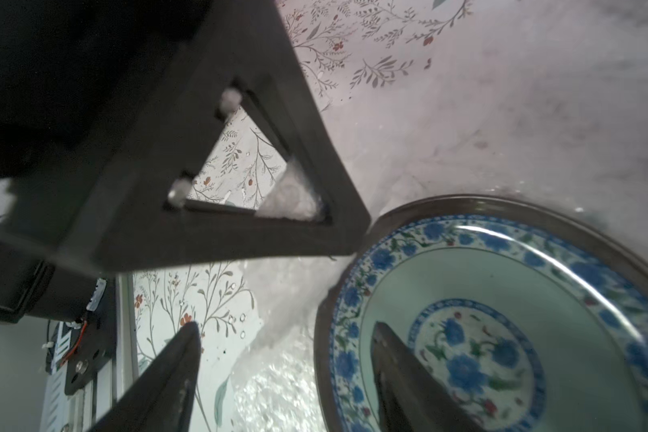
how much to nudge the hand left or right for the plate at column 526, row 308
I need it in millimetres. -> 116 mm to the right
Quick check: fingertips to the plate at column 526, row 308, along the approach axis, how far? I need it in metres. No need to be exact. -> About 0.03 m
